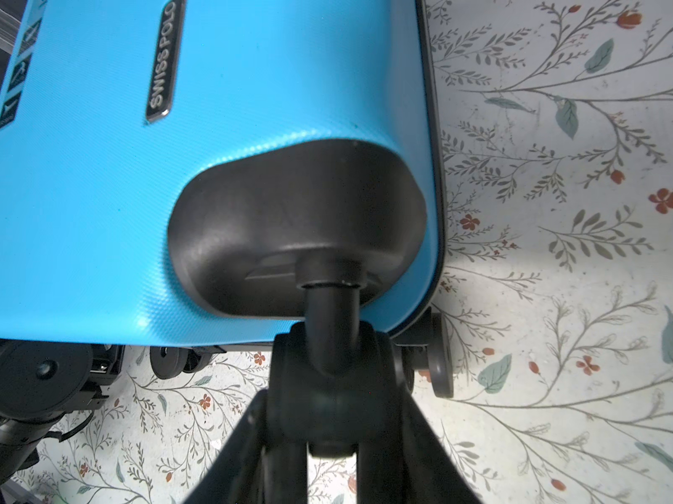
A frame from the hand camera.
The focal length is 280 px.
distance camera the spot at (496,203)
Roughly 24.8 cm.

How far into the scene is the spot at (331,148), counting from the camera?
Roughly 6.8 cm.

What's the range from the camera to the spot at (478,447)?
Roughly 22.1 cm.

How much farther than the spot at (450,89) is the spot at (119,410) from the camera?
Roughly 10.3 cm.

